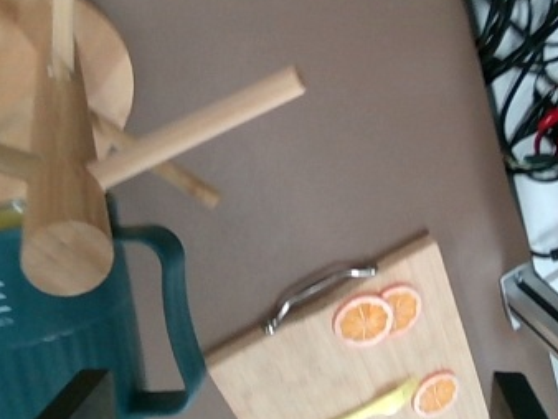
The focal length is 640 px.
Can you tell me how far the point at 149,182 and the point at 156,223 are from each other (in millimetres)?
36

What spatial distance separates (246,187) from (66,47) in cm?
24.5

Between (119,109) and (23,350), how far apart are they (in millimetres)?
259

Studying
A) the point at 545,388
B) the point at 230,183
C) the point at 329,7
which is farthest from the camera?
the point at 545,388

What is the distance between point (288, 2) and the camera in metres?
0.467

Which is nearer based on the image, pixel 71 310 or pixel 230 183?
pixel 71 310

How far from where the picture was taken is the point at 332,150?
53.5cm

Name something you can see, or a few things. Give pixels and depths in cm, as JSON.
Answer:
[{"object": "cup", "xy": [7, 342], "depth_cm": 22.2}, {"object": "post", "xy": [65, 177], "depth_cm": 19.9}]

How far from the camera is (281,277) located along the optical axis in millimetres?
576

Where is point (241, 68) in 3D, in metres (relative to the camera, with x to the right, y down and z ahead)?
(-0.027, -0.106, 0.479)

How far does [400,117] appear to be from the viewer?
541 mm

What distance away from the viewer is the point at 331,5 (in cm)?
47.8

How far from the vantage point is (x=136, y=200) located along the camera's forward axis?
50.1 centimetres

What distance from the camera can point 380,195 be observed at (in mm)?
570

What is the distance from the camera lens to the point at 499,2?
1.637 ft

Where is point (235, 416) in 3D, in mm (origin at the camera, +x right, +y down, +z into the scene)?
(-40, 197, 632)

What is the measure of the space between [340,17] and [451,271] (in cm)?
29.0

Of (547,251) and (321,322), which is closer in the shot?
(321,322)
